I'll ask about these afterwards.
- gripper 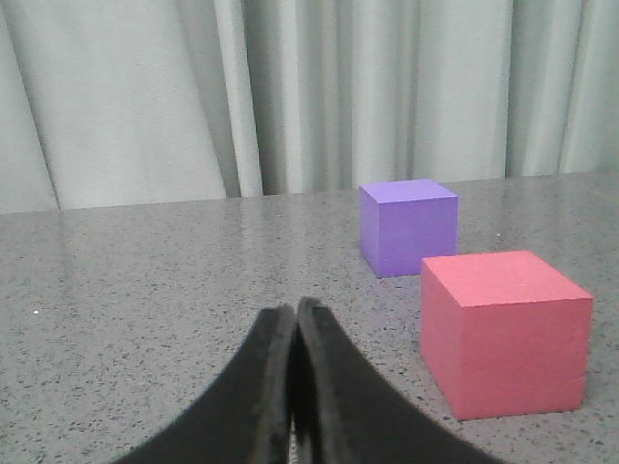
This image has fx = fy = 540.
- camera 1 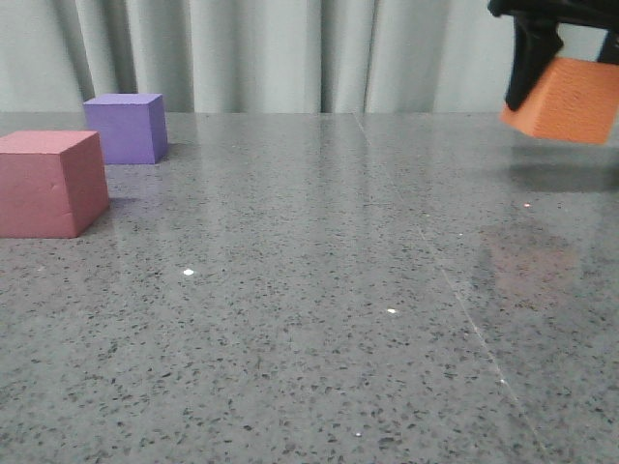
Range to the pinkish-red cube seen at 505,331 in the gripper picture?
Approx. 10 inches.

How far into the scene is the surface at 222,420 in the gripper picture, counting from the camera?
Approx. 3 inches.

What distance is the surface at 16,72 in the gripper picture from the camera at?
Approx. 23 inches.

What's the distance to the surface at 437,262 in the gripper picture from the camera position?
Approx. 11 inches.

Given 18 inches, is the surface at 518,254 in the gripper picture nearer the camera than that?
Yes.

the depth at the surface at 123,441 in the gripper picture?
Approx. 10 inches.

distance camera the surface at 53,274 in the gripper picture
Approx. 18 inches.

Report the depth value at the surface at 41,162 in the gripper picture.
Approx. 24 inches.

